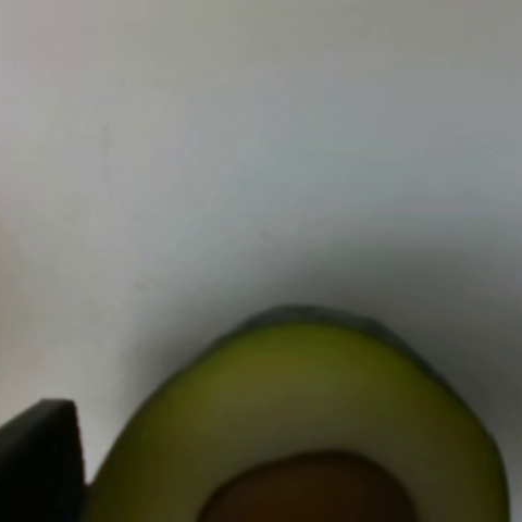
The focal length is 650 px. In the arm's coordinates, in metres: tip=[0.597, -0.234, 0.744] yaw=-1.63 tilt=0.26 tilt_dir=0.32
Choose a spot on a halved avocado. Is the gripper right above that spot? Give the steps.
Halved avocado: at (310, 418)
Going straight down, the gripper lands at: (348, 434)
Gap right in the picture ≈ -0.004 m
Gap up in the picture ≈ 0.015 m
Picture right, in the arm's axes = (cos(yaw), sin(yaw)) = (cos(-1.63), sin(-1.63)) = (-0.059, -0.998)
Picture up, in the arm's axes = (-sin(yaw), cos(yaw)) = (0.998, -0.059)
Move = gap right × picture right + gap up × picture up = -0.004 × (-0.059, -0.998) + 0.015 × (0.998, -0.059) = (0.015, 0.003) m
New position = tip + move = (0.597, -0.234) + (0.015, 0.003) = (0.612, -0.231) m
Distance to move = √(0.015² + 0.003²) = 0.015 m
Lined up (within 0.02 m)? 0.015 < 0.02, so yes
